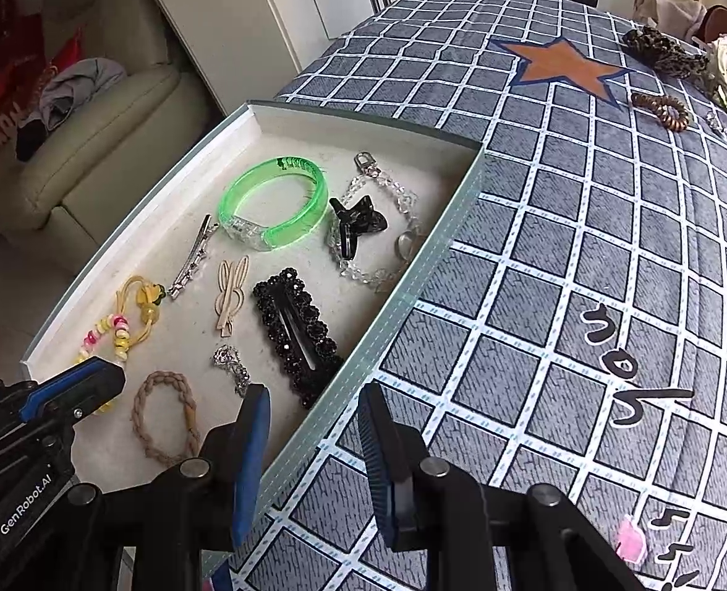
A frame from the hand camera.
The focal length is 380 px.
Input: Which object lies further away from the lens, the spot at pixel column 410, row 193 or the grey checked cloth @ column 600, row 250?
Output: spot at pixel column 410, row 193
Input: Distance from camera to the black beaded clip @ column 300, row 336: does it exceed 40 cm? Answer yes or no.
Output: No.
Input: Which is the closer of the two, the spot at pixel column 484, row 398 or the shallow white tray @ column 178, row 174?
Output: spot at pixel column 484, row 398
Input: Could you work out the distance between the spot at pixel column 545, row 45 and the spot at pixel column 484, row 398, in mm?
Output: 379
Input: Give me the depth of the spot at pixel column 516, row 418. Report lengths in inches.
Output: 6.4
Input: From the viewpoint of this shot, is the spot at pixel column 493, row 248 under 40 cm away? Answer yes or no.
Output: Yes.
